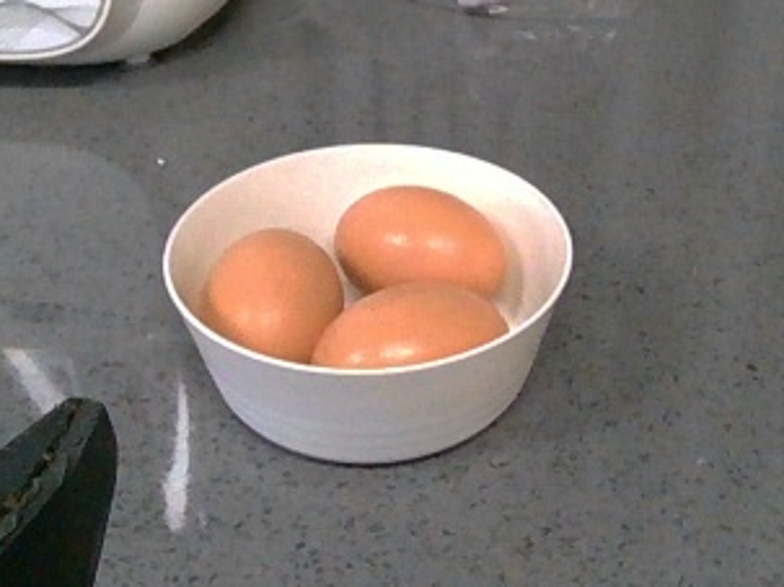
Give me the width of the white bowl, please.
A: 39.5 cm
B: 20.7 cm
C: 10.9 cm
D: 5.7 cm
C: 10.9 cm
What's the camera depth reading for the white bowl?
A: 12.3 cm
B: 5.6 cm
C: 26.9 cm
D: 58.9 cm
C: 26.9 cm
